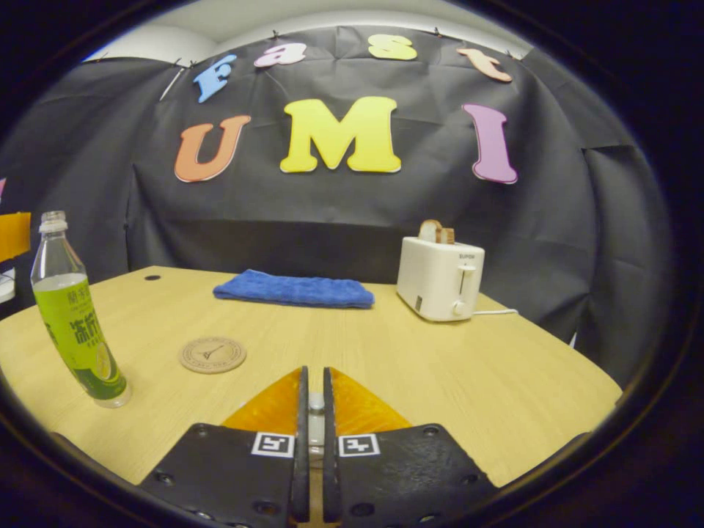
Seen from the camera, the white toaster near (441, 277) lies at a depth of 41.2 cm.
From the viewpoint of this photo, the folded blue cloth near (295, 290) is 50.6 cm away.
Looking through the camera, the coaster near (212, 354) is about 23.9 cm away.
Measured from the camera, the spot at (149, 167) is 60.2 cm away.
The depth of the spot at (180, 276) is 57.5 cm.
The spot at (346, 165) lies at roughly 61.0 cm from the camera.
